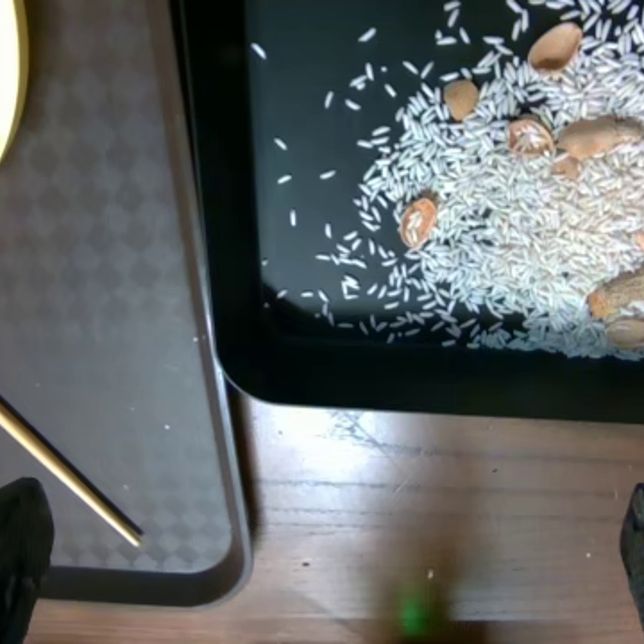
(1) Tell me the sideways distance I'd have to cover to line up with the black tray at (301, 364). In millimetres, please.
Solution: 13 mm left
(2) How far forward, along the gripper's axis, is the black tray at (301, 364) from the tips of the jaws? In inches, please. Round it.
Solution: about 6 in
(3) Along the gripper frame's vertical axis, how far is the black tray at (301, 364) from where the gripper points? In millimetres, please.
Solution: 53 mm down
